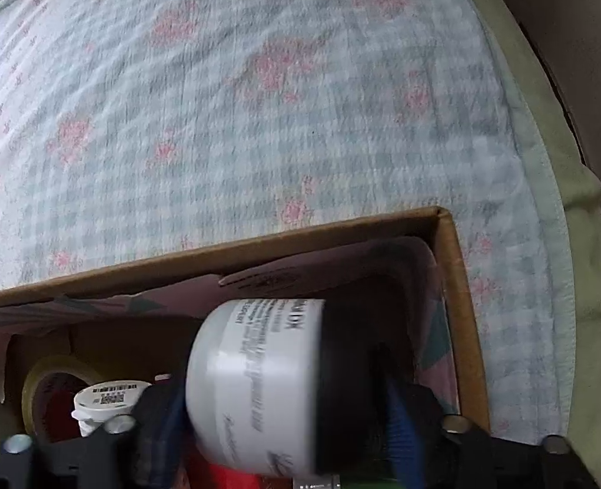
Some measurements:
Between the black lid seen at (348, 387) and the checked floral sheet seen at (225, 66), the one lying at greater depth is the checked floral sheet.
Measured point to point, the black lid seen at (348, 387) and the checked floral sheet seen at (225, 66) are 0.212 m apart.
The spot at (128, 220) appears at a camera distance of 0.208 m.
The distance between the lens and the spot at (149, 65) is 0.228 m.
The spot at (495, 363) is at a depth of 0.163 m.
